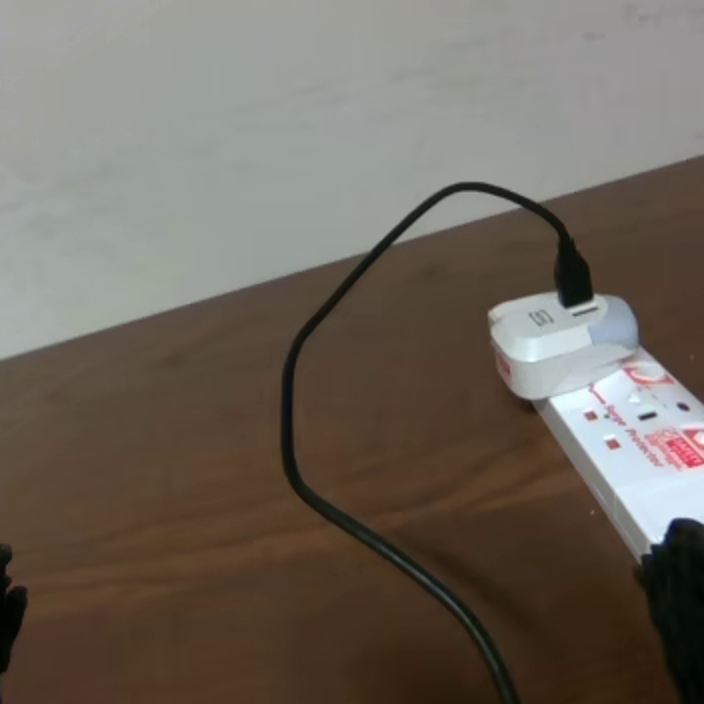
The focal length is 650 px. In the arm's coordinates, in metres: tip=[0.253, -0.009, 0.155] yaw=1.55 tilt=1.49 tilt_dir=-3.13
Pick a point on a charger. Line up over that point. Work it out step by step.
Charger: pixel (291, 409)
Where the gripper would land: below the picture
Gap right in the picture ≈ -0.060 m
Gap up in the picture ≈ 0.280 m
Picture right, in the arm's axes = (cos(yaw), sin(yaw)) = (cos(1.55), sin(1.55)) = (0.021, 1.000)
Picture up, in the arm's axes = (-sin(yaw), cos(yaw)) = (-1.000, 0.021)
Move = gap right * picture right + gap up * picture up = -0.060 * (0.021, 1.000) + 0.280 * (-1.000, 0.021) = (-0.281, -0.054) m
Goal = tip + move = (0.253, -0.009) + (-0.281, -0.054) = (-0.028, -0.063) m
Length of the move = sqrt((-0.281)^2 + (-0.054)^2) = 0.286 m
Lined up before moving (within 0.02 m)? 0.286 >= 0.02, so no
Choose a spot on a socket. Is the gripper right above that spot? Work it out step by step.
Socket: pixel (671, 445)
Where the gripper would land: below the picture
Gap right in the picture ≈ 0.119 m
Gap up in the picture ≈ 0.155 m
Picture right, in the arm's axes = (cos(yaw), sin(yaw)) = (cos(1.55), sin(1.55)) = (0.021, 1.000)
Picture up, in the arm's axes = (-sin(yaw), cos(yaw)) = (-1.000, 0.021)
Move = gap right * picture right + gap up * picture up = 0.119 * (0.021, 1.000) + 0.155 * (-1.000, 0.021) = (-0.153, 0.122) m
Goal = tip + move = (0.253, -0.009) + (-0.153, 0.122) = (0.100, 0.113) m
Length of the move = sqrt((-0.153)^2 + 0.122^2) = 0.196 m
Lined up (within 0.02 m)? 0.196 >= 0.02, so no
